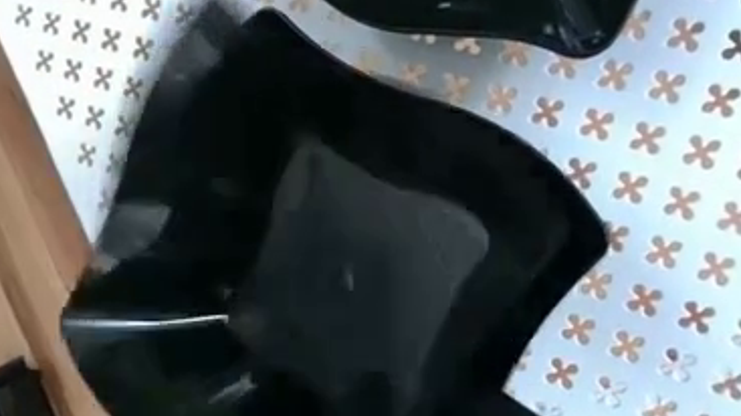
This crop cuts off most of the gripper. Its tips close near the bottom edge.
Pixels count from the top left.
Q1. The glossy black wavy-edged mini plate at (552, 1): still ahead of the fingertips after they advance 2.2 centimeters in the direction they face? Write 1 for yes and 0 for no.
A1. 1

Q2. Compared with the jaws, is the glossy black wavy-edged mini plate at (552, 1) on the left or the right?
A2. right

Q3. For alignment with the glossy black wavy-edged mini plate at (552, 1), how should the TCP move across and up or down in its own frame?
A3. 2.5 centimeters right, 6.2 centimeters up

